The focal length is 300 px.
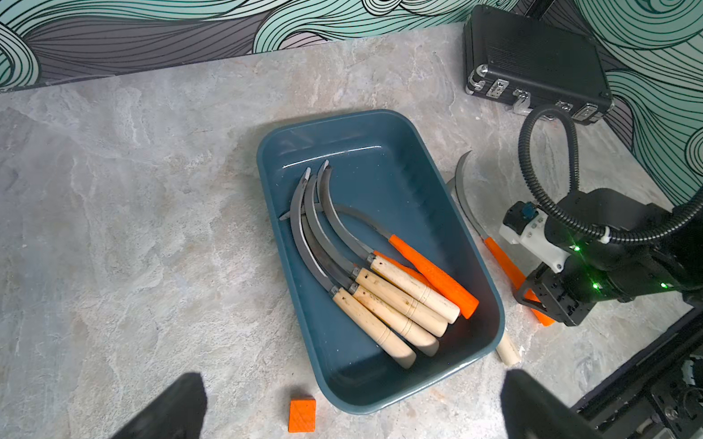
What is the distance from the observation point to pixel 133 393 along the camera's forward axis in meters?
0.346

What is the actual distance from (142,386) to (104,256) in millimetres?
159

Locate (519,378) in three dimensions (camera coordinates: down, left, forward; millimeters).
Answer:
(43, -49, 89)

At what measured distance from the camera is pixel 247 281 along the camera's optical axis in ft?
1.333

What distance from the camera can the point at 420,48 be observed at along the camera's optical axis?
2.084 feet

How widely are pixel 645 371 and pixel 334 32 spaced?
0.747 metres

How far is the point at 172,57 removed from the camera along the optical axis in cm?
51.3

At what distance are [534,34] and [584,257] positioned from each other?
1.726ft

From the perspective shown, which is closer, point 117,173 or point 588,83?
point 117,173

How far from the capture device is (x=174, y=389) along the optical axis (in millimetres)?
83

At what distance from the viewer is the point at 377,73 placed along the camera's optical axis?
23.06 inches

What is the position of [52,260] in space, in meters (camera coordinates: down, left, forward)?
(0.047, 0.369, 0.377)

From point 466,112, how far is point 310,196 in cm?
36.1

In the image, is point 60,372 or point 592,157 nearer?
point 60,372

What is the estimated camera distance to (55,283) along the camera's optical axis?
0.370 metres

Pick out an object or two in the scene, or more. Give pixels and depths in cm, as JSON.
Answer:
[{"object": "orange-handled sickle", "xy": [503, 264], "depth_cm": 47.5}, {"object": "dark teal storage box", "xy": [375, 154], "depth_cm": 51.2}]

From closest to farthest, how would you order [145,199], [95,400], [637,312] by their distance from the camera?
1. [95,400]
2. [145,199]
3. [637,312]

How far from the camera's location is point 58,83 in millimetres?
475
